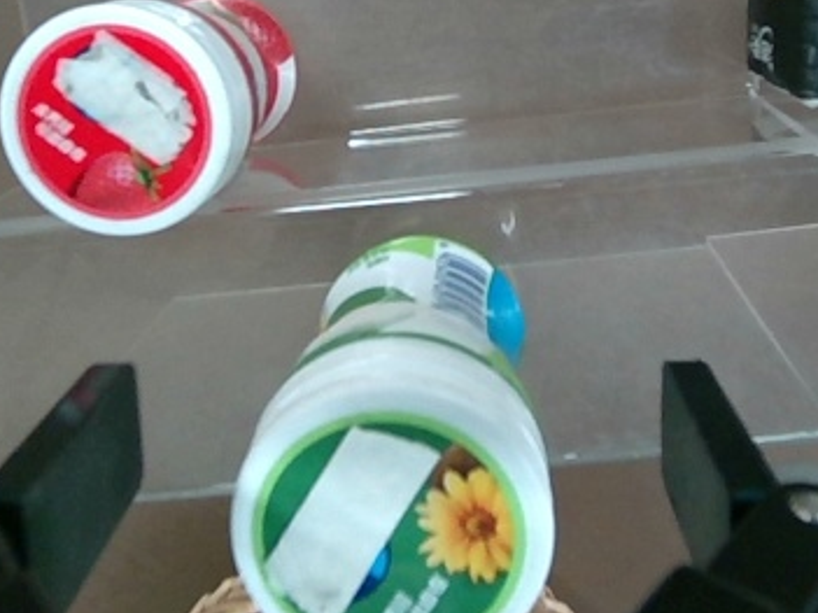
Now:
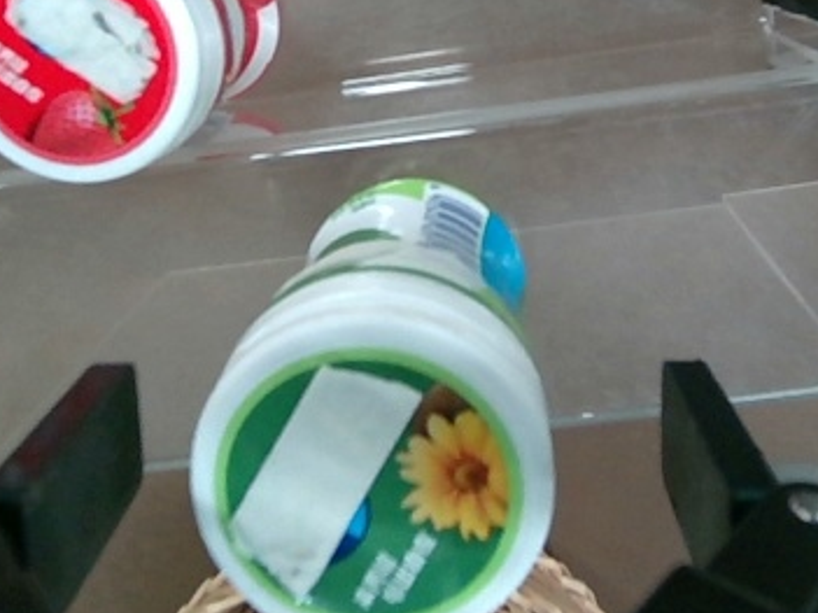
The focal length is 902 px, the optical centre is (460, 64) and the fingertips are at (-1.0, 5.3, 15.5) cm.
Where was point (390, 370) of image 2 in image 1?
[412, 432]
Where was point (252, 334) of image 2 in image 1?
[287, 393]
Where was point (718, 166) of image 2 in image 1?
[704, 230]
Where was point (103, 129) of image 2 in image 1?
[141, 187]
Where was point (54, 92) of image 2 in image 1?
[97, 152]
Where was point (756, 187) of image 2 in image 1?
[738, 250]
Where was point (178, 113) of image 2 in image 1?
[210, 174]
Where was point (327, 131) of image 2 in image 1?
[344, 188]
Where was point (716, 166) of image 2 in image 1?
[702, 230]
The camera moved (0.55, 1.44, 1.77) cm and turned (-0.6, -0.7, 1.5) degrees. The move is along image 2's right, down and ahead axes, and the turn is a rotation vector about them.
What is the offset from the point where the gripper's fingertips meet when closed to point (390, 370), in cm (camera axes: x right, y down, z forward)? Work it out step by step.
In image 1: (412, 432)
Lens distortion: small
With the camera's turn undone = (412, 432) rotated by (0.6, 0.7, -1.5) degrees = (433, 422)
Shift in y = 422 - 370 = 52 px
Pixels from centre = 422 - 64 = 358 px
Depth = (focal length * move down - pixels from centre * move ahead) / shift = (902 * 1.44 - 358 * 1.77) / 52 = (1298.88 - 633.66) / 52 = 665.22 / 52 = 12.8 cm
Right of the camera = (x - centre x) * depth / focal length = (390 - 460) * 12.8 / 902 = -1.0 cm
Down from the camera = (y - centre y) * depth / focal length = (370 - 64) * 12.8 / 902 = 4.3 cm
From the fingertips = (right, down, depth) - fingertips = (-1.0, 4.3, 12.8) - (-1.0, 5.3, 15.5) = (0.0, -1.0, -2.7) cm
Between the fingers? maybe
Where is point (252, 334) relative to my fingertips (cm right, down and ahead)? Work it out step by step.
In image 1: (287, 393)
Lens distortion: small
With the camera's turn undone = (287, 393) rotated by (0.6, 0.7, -1.5) degrees = (308, 386)
Shift in x = 308 - 252 = 56 px
Pixels from centre = 308 - 460 = -152 px
Depth = (focal length * move right - pixels from centre * move ahead) / shift = (902 * 0.55 - (-152) * 1.77) / 56 = (496.1 - (-269.04)) / 56 = 765.14 / 56 = 13.7 cm
Right of the camera = (x - centre x) * depth / focal length = (252 - 460) * 13.7 / 902 = -3.2 cm
Down from the camera = (y - centre y) * depth / focal length = (334 - 64) * 13.7 / 902 = 4.1 cm
From the fingertips = (right, down, depth) - fingertips = (-3.2, 4.1, 13.7) - (-1.0, 5.3, 15.5) = (-2.2, -1.2, -1.8) cm
Between the fingers? maybe
